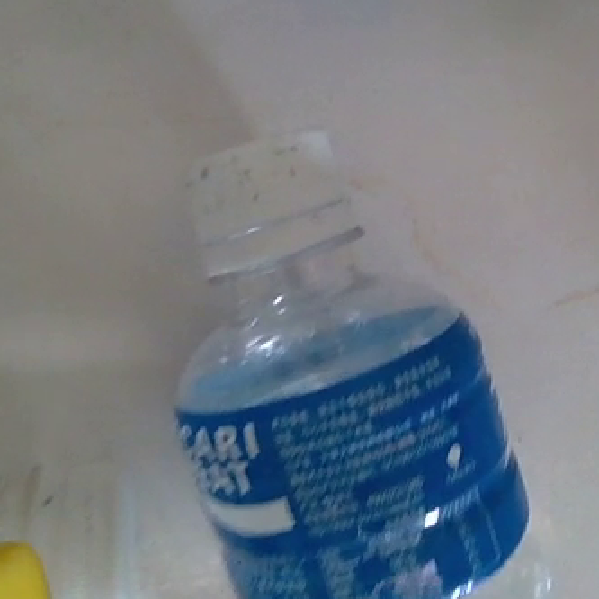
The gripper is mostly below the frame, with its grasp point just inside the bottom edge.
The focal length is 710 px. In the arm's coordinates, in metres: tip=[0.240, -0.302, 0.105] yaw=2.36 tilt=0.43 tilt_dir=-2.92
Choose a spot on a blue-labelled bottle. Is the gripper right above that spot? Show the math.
Blue-labelled bottle: at (344, 461)
Spot straight below the gripper: (313, 514)
Offset right in the image ≈ 0.006 m
Offset up in the image ≈ 0.008 m
Image right, in the arm's axes = (cos(yaw), sin(yaw)) = (cos(2.36), sin(2.36)) = (-0.710, 0.704)
Image up, in the arm's axes = (-sin(yaw), cos(yaw)) = (-0.704, -0.710)
Move = offset right · image right + offset up · image up = 0.006 · (-0.710, 0.704) + 0.008 · (-0.704, -0.710) = (-0.010, -0.001) m
New position = tip + move = (0.240, -0.302) + (-0.010, -0.001) = (0.230, -0.303) m
Length of the move = √((-0.010)² + (-0.001)²) = 0.010 m
Lined up (within 0.02 m)? 0.010 < 0.02, so yes
